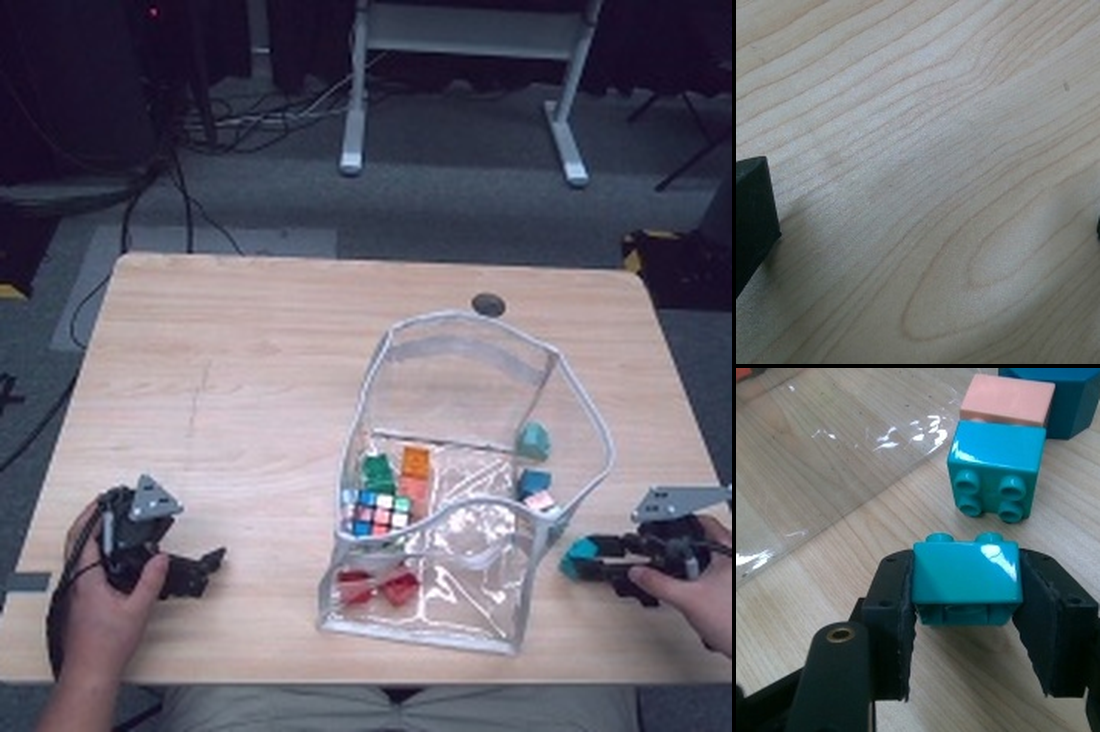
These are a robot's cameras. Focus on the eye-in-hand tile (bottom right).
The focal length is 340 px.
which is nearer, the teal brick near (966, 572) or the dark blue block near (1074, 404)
It's the teal brick.
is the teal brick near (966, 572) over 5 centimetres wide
no
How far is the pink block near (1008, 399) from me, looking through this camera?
Roughly 12.3 centimetres.
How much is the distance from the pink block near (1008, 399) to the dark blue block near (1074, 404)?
It comes to 3.0 centimetres.
